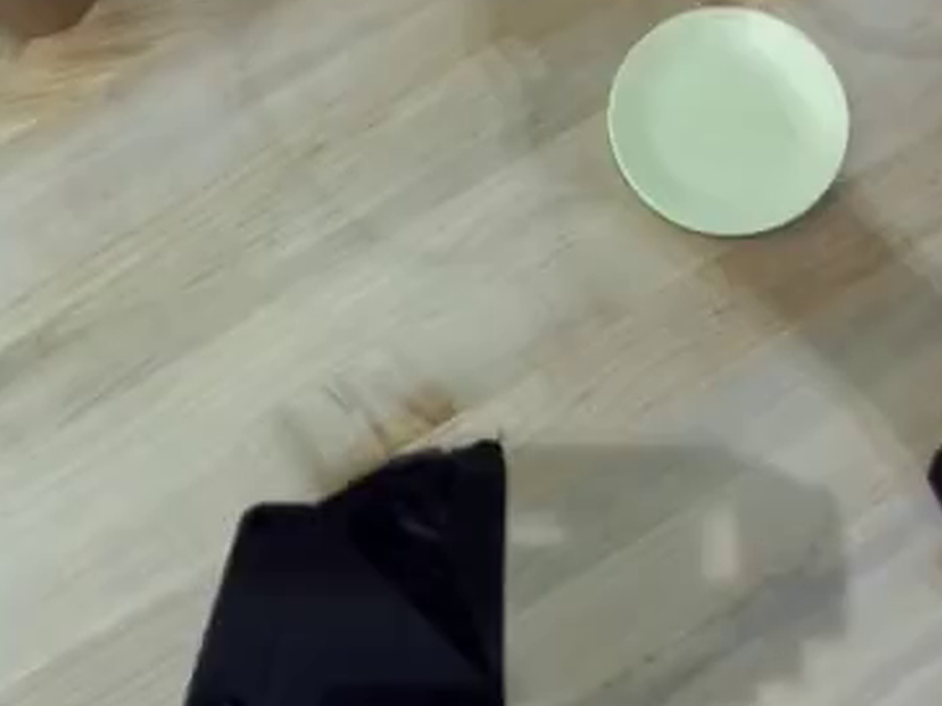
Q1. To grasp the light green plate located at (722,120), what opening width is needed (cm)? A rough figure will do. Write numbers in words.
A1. eleven centimetres

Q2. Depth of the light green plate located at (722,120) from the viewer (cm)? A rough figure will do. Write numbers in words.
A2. forty-six centimetres

